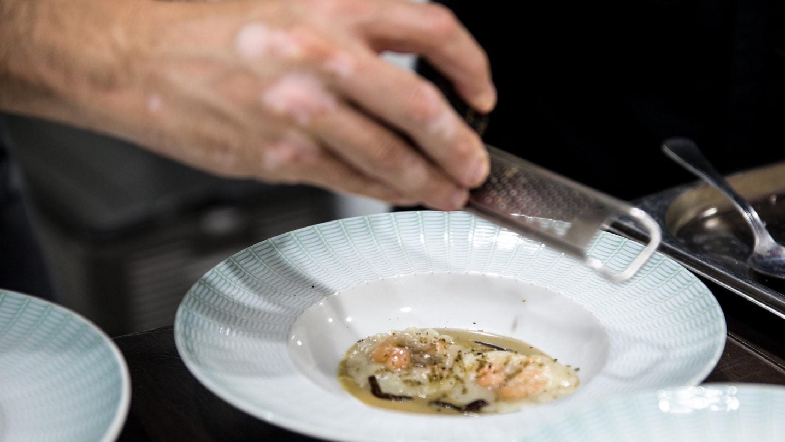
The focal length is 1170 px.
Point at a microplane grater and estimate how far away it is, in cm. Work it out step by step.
Location: (556, 210)
Edges: (485, 181), (655, 249)
Span in the image = √((655 - 485)² + (249 - 181)²) = 183 px
Physical span ≈ 8.2 cm
Depth = focal length · physical span / span in the image = 1170 · 8.2 / 183 = 52.4 cm
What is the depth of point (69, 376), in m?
0.522
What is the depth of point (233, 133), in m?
0.482
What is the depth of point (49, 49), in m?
0.497
